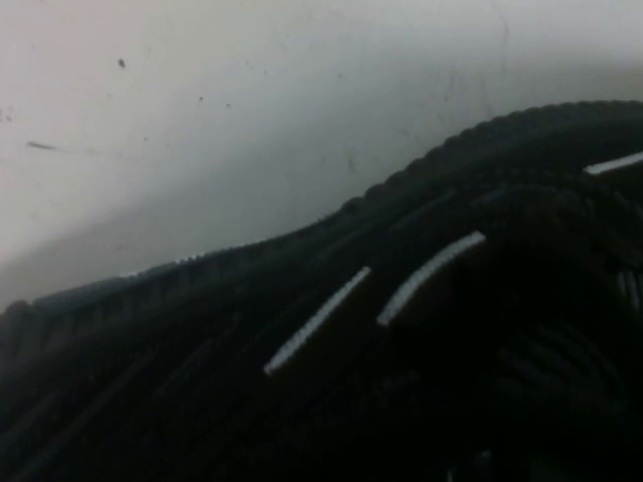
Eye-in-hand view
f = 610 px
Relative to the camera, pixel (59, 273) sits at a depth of 6 in.
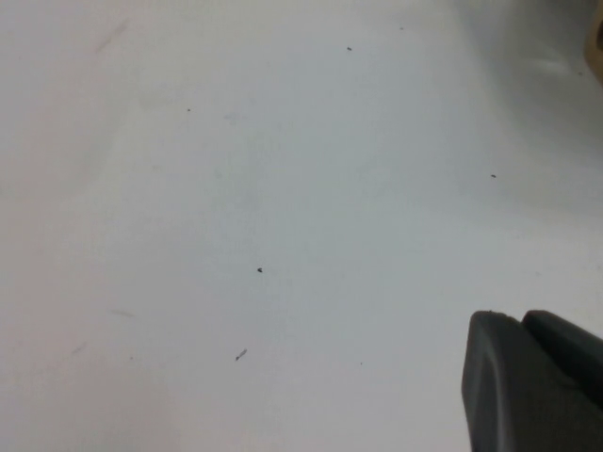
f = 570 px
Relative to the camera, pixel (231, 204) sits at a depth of 13 in.
